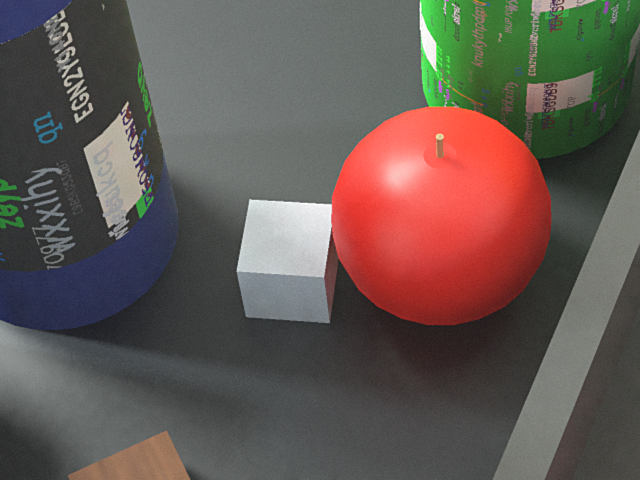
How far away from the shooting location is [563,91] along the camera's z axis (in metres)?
0.581

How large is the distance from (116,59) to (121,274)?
0.098 metres

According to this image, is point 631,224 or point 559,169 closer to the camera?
point 631,224

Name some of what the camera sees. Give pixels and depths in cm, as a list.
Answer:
- block (288,261): 56.5 cm

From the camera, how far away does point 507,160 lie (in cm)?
54.0

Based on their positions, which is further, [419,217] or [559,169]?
[559,169]

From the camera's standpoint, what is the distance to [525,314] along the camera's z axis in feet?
1.910

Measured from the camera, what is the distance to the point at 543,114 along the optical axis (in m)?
0.591

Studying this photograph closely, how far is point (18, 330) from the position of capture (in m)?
0.593

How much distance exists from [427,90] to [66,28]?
7.44 inches

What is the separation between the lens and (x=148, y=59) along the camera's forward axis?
66.3 centimetres

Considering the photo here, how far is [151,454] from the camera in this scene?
1.758 feet

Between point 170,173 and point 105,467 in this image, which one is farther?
point 170,173

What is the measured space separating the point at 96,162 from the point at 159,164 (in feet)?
0.163

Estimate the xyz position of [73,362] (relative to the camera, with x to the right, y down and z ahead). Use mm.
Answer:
(-89, 44, 584)

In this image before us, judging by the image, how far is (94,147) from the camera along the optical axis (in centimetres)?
52.2

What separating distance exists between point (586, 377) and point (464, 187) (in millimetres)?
82

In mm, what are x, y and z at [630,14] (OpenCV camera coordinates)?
(110, -80, 569)
